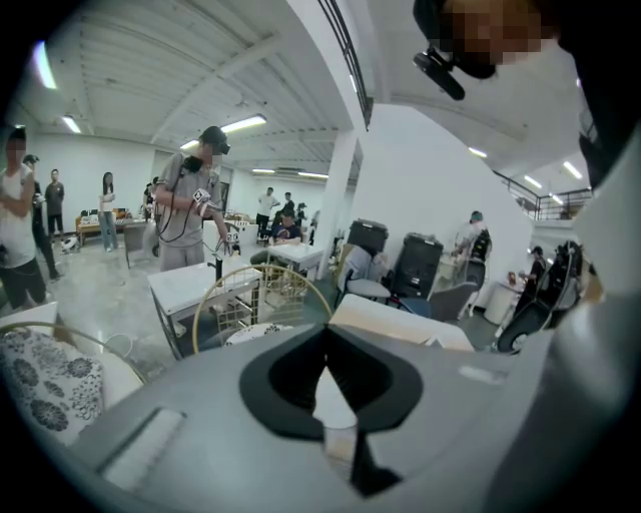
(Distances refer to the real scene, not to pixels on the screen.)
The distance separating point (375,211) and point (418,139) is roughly 1.7 m.
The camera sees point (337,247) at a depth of 3.7 m.
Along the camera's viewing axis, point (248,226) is 4.1 m out.
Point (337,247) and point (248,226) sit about 2.6 m from each other.
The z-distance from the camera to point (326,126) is 2.2 m.
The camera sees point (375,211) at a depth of 2.7 m.
